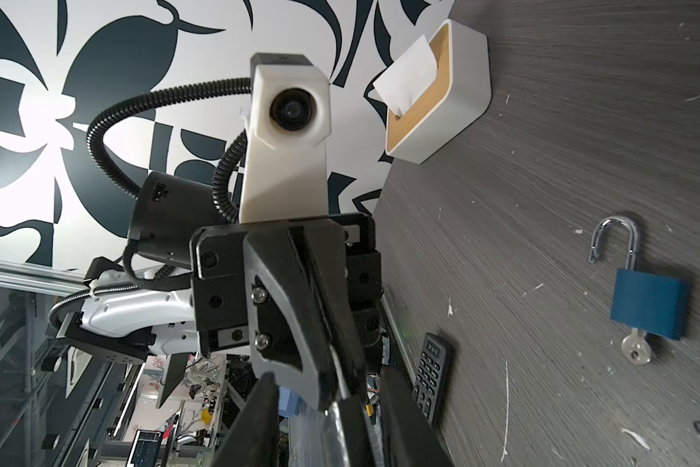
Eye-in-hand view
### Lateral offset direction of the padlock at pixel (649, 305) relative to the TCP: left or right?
Right

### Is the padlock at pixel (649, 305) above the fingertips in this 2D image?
Yes

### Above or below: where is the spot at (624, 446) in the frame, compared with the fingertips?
Below

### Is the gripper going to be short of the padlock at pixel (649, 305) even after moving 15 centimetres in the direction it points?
No

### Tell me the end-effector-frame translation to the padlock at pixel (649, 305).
20.4 centimetres right, 6.7 centimetres down, 9.8 centimetres forward

